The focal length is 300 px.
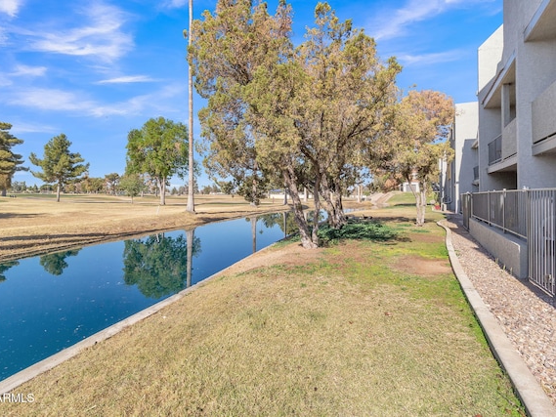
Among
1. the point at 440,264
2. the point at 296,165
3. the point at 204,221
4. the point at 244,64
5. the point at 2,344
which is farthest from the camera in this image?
the point at 204,221

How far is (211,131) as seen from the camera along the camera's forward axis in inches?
444

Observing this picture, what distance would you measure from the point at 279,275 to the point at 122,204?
164 ft

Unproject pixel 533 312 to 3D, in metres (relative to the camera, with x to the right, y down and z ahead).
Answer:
(4.38, 1.78, 5.20)

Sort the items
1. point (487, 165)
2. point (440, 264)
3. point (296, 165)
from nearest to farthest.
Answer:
1. point (440, 264)
2. point (296, 165)
3. point (487, 165)

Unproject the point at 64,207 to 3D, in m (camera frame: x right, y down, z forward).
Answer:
(-26.65, -0.15, 37.33)

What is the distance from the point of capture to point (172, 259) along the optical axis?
44.8 feet

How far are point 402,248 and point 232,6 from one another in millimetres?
11183

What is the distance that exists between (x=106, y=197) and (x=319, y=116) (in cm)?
7772

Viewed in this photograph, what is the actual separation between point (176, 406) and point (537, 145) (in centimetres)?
1235

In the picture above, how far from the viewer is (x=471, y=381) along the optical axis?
11.2 ft

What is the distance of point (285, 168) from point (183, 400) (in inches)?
340

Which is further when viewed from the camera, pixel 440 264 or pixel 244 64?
pixel 244 64

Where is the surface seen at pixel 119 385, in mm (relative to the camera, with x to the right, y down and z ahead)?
(-1927, 2149, 3653)

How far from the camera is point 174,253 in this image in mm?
14982

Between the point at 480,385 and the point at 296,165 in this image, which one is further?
the point at 296,165

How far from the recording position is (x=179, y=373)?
382cm

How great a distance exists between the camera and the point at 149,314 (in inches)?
249

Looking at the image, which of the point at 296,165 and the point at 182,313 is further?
the point at 296,165

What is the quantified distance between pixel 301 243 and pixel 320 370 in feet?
32.8

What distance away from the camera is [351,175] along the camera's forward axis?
20.8m

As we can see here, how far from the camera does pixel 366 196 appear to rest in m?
76.9

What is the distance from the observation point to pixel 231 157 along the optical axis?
11325mm
